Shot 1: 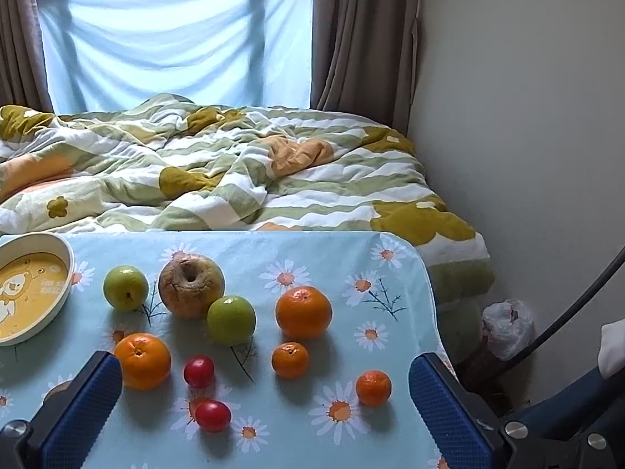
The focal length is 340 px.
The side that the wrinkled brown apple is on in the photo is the left.
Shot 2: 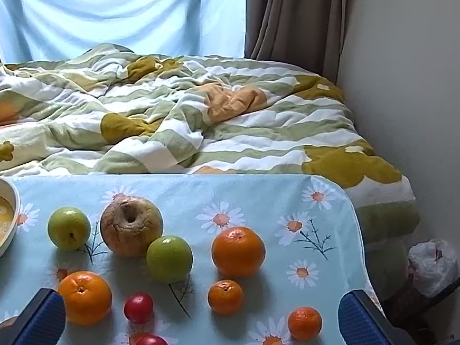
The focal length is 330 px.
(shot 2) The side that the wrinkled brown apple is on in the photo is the left.
